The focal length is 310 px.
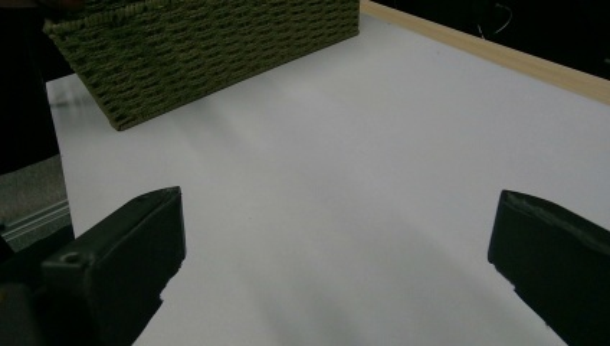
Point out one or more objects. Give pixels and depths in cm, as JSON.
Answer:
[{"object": "basket", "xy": [216, 49], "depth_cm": 38.1}]

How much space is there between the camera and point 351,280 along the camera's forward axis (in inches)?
8.72

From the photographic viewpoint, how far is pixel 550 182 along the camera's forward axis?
0.871 feet

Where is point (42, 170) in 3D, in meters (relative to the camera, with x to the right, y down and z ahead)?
(-1.133, -0.009, 1.340)

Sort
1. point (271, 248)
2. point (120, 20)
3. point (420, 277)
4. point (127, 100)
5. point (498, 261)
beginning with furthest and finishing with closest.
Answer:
point (127, 100), point (120, 20), point (271, 248), point (420, 277), point (498, 261)

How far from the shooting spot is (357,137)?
1.074 feet

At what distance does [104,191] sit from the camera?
1.005 feet

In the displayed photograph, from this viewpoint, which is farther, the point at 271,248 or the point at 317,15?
the point at 317,15

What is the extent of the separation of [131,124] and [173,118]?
0.048m

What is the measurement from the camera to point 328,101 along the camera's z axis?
0.376 m

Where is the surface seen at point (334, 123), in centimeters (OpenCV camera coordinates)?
(3.3, -5.5, 34.7)

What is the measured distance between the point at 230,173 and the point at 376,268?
6.44 inches

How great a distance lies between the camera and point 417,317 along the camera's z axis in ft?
0.657

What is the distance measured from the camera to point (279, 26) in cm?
41.1

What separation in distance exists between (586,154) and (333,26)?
0.340m

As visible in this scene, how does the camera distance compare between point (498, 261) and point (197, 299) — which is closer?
point (498, 261)

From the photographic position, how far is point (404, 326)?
0.648 ft

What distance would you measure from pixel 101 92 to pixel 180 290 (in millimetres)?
240
